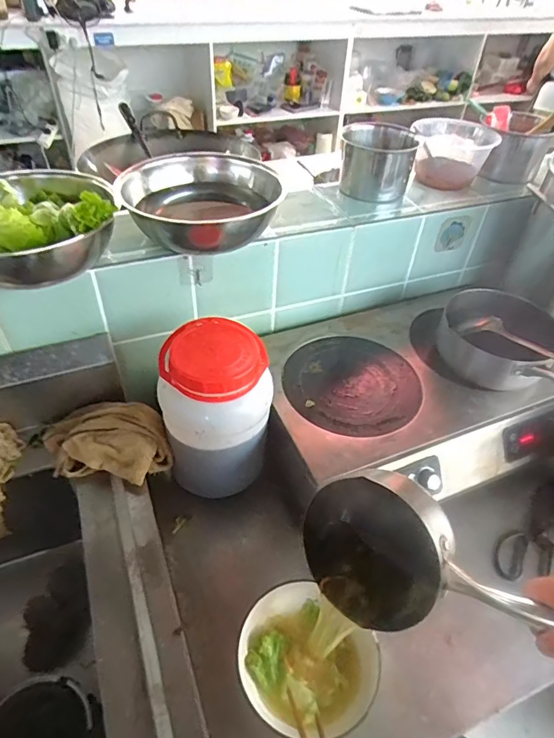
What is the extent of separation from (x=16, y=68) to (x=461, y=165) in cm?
234.2

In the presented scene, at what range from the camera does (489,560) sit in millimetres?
766

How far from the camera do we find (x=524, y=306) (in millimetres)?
857

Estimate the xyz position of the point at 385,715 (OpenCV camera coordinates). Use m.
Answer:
(0.140, 0.447, 0.610)

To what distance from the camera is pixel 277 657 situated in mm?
600

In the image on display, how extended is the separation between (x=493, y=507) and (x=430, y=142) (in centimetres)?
69.7

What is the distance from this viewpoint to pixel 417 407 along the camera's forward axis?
0.789m

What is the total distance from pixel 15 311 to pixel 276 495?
502 millimetres

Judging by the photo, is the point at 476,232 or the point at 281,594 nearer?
the point at 281,594

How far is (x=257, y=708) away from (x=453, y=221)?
84.5 cm

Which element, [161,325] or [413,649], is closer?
[413,649]

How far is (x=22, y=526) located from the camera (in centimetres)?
87.5

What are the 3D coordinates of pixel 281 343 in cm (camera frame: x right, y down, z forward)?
(0.9, -4.7, 87.6)

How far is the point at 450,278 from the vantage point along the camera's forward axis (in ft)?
3.335

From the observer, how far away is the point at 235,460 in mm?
754

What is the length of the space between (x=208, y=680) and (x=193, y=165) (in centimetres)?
77.3

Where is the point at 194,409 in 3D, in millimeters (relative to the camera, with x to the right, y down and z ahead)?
(-116, 57, 667)

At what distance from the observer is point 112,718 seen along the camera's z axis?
0.528m

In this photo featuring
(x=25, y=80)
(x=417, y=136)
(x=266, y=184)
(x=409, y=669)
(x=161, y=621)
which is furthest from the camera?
(x=25, y=80)

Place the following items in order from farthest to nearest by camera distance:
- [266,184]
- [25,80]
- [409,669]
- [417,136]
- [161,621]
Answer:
[25,80]
[417,136]
[266,184]
[409,669]
[161,621]

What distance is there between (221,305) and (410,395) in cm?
37.5

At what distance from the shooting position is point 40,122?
2362mm

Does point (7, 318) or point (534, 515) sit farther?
point (534, 515)
